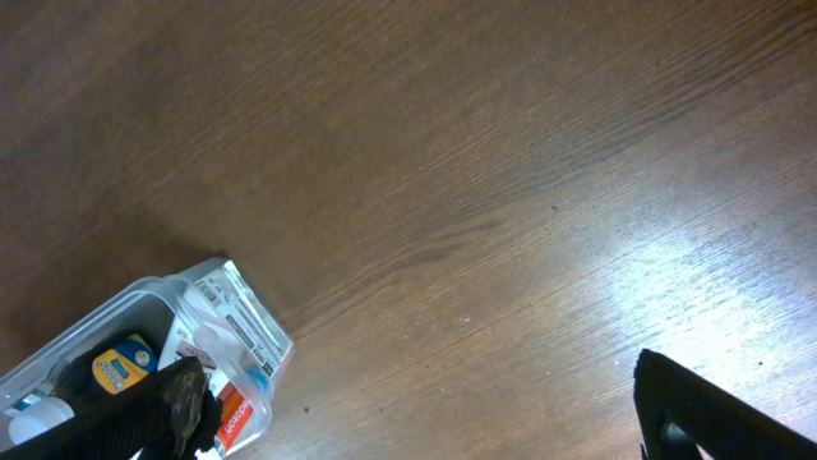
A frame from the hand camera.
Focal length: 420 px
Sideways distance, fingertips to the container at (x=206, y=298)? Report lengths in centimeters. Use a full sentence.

With respect to the gripper tips, the lateral displacement of the container at (x=206, y=298) is 14.4 cm left.

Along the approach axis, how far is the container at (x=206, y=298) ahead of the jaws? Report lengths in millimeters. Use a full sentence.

Ignoring sideways offset, the container at (x=206, y=298) is ahead of the fingertips along the gripper's pointing direction by 177 mm.

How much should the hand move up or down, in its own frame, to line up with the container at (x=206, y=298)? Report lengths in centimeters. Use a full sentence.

In gripper coordinates, the vertical correction needed to align with the container at (x=206, y=298) is 9.8 cm down.

